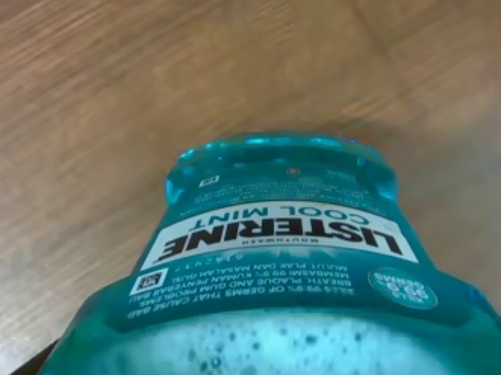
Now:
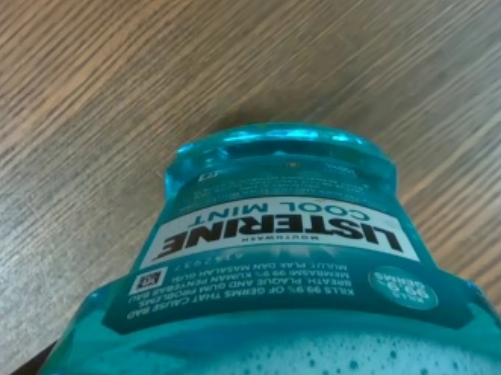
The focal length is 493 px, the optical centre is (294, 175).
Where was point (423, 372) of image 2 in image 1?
moved
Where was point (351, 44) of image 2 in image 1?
hidden
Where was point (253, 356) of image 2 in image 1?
moved
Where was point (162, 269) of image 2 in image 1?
on the gripper
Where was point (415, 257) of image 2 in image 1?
on the gripper
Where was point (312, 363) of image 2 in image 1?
moved
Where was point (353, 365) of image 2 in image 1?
moved
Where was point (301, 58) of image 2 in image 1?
hidden
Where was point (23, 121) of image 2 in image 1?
hidden
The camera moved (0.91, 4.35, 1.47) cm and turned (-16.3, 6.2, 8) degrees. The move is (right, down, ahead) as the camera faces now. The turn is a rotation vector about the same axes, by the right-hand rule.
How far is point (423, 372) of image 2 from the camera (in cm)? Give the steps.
In image 1: it moved, so can't triangulate
Depth ≈ 6.2 cm
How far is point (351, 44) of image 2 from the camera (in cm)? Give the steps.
In image 1: hidden, so can't triangulate
Depth ≈ 20.3 cm
